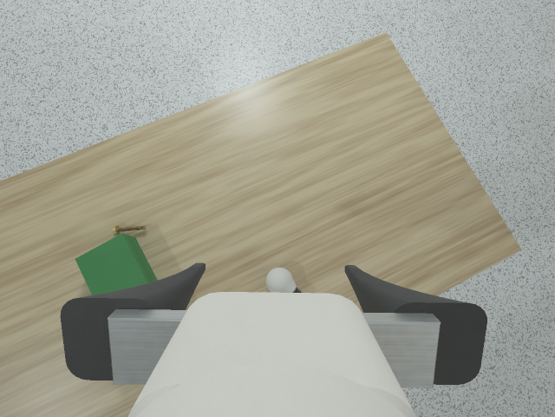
How far is the bolt @ (119, 229) to the block @ (115, 266) (millimeters)? -> Just about 42 millimetres.
Along the viewing direction, how far away is the bolt @ (119, 229) (millimeters)? -> Roughly 287 millimetres from the viewpoint.
Range to the spot at (422, 392) (millimeters)? -> Somewhere near 277 millimetres.
Tell me how far into the scene the block @ (115, 266) sits, measured from the camera. Use millimeters. -> Looks like 258 millimetres.
